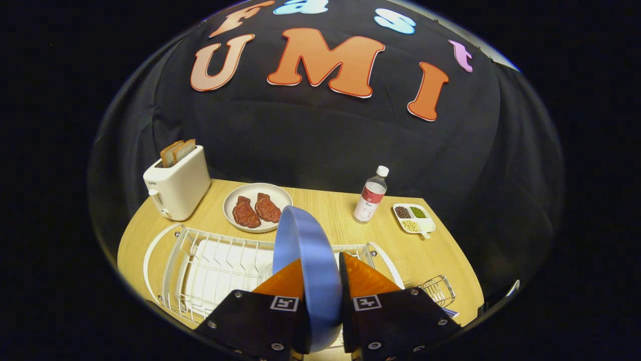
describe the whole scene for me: A black gripper with orange fingertips holds a blue dish over a white wire rack on a light wooden table. Behind it are a white toaster with bread in it, a white plate with two brown pieces that look like steak, a clear bottle with a white cap and a red and pale label, and a small white divided dish of food. A black curtain hangs at the back with colourful letters reading "Fast UMI".
Let me check the distance from the round blue plate at (306,250) to point (208,192). Give it in mm. Number only. 500
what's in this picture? A fisheye wrist-camera view of a gripper holding a blue round dish above a wire rack on a wooden table, with a toaster, a plate of meat, a bottle and a small divided dish behind it.
Tell me the distance from the viewpoint to point (263,167). Give it in mm. Number only. 602
Tell me the distance from the camera to point (377,178). Give it in mm. Number only. 398
Okay, point (440,285) versus the round blue plate at (306,250): which one's closer to the camera? round blue plate at (306,250)
